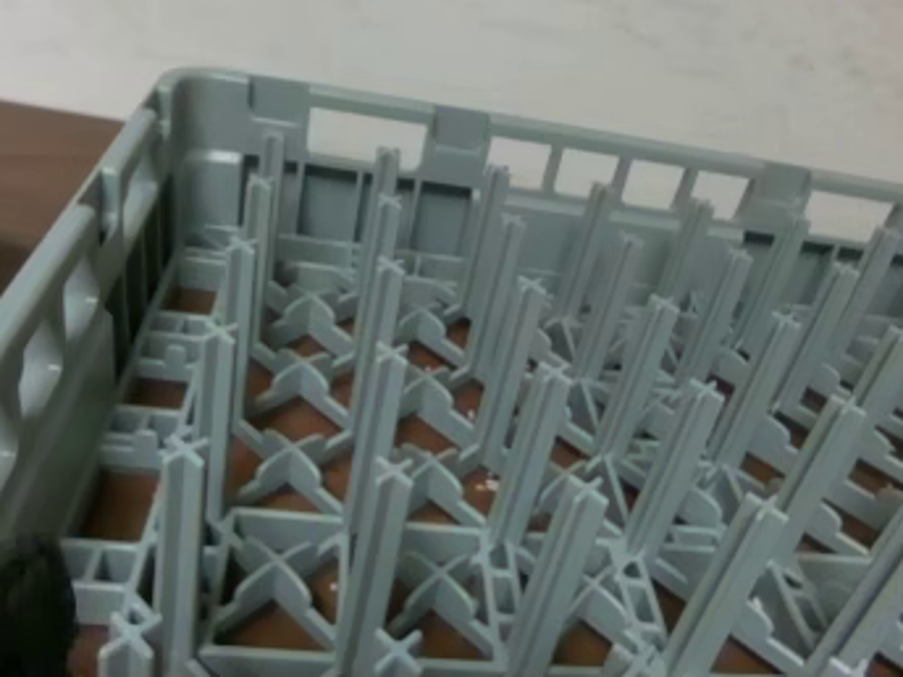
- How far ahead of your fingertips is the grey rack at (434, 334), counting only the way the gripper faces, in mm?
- Around 297 millimeters
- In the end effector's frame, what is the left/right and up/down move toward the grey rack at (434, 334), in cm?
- Left 2 centimeters, then down 12 centimeters
